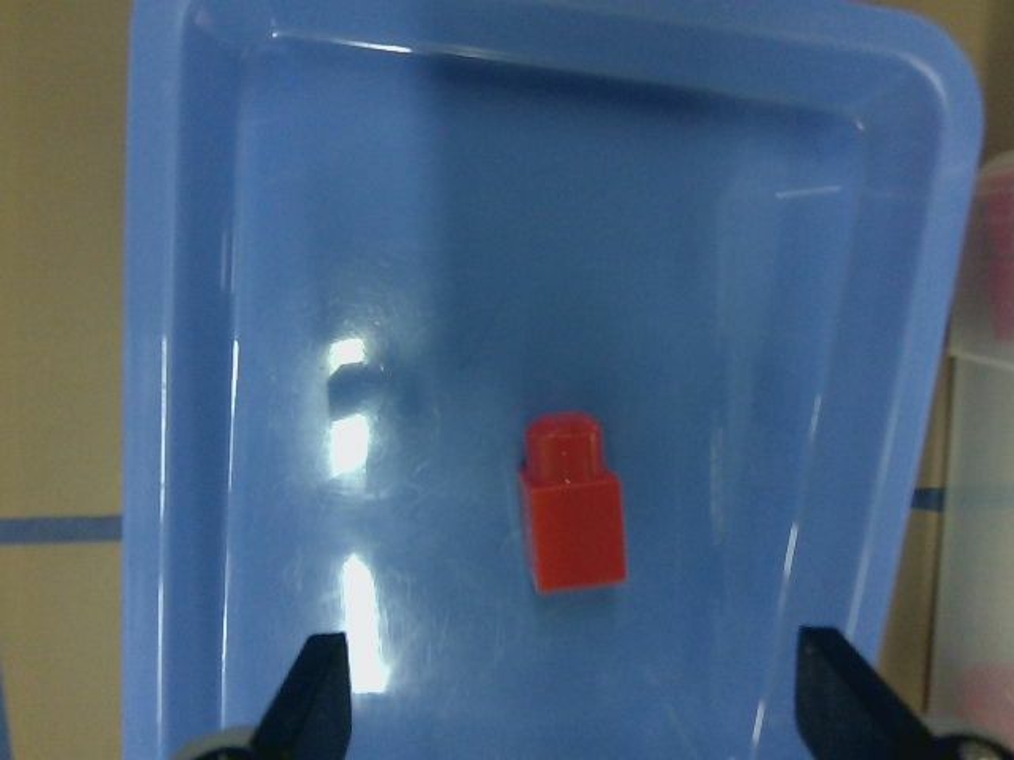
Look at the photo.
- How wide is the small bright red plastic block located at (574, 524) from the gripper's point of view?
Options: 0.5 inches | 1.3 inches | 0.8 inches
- 1.3 inches
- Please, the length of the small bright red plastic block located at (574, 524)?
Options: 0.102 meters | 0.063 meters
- 0.063 meters
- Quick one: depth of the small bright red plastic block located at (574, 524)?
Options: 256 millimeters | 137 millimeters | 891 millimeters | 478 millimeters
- 256 millimeters
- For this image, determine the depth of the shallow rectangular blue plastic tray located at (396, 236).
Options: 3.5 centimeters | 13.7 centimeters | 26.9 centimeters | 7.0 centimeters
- 26.9 centimeters
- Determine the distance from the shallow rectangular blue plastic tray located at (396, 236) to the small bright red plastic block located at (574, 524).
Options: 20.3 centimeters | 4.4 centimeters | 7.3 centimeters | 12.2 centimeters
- 12.2 centimeters
